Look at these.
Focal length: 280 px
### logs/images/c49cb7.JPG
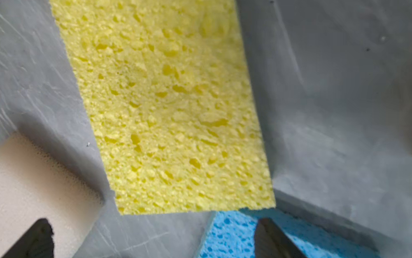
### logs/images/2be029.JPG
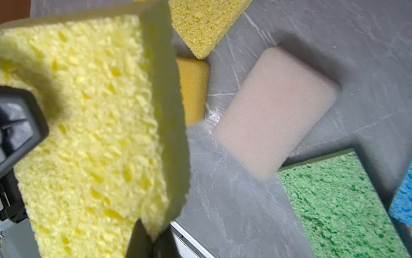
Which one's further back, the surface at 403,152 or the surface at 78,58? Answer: The surface at 403,152
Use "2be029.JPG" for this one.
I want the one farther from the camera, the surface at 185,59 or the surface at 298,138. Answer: The surface at 185,59
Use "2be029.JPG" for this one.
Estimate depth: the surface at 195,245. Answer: 408 mm
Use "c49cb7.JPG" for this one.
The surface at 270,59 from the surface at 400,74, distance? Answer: 47 mm
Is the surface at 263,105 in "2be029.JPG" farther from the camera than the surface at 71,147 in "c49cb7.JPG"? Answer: Yes
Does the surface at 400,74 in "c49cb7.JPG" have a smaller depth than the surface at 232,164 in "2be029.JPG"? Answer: Yes
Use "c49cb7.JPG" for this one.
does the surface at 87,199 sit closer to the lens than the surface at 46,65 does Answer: No
